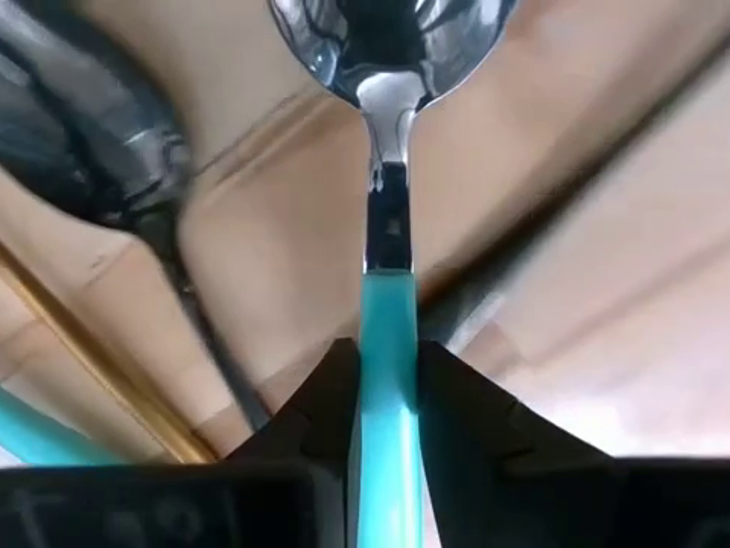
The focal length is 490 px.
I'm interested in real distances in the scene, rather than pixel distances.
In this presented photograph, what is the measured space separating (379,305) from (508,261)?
43 mm

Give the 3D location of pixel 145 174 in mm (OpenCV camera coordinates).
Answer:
(-48, -22, 106)

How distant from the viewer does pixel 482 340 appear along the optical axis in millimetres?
132

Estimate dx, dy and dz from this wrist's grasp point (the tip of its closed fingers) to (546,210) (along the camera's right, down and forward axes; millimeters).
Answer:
(36, -33, 8)

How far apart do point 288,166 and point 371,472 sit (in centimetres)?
6.6

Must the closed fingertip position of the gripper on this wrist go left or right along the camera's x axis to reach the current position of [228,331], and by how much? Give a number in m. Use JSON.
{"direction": "left", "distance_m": 0.042}

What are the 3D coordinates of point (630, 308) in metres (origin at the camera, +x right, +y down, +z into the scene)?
(0.068, 0.009, 0.130)

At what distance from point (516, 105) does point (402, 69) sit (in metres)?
0.029

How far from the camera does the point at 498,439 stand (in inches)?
2.57

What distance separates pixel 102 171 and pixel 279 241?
0.135 feet

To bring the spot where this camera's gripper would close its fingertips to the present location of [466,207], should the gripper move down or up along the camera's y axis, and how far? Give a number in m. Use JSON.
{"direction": "up", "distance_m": 0.034}

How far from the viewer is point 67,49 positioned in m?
0.093

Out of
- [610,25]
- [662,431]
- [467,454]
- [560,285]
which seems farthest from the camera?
[662,431]

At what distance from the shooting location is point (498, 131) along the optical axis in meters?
0.109

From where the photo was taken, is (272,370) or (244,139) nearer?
(244,139)

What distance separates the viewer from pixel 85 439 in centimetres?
13.5

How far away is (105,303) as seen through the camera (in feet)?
0.397

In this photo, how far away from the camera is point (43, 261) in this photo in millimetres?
115

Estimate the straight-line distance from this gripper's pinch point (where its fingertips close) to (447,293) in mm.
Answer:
26

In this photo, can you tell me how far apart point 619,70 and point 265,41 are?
0.074 metres

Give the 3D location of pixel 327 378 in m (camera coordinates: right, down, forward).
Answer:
(-0.006, 0.018, 0.084)

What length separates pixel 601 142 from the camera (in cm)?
11.1

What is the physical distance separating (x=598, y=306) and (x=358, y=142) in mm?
75

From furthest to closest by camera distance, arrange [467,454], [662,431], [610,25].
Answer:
1. [662,431]
2. [610,25]
3. [467,454]

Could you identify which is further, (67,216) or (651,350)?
(651,350)

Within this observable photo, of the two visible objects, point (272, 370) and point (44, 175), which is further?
point (272, 370)

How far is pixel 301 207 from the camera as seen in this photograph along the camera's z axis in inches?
4.51
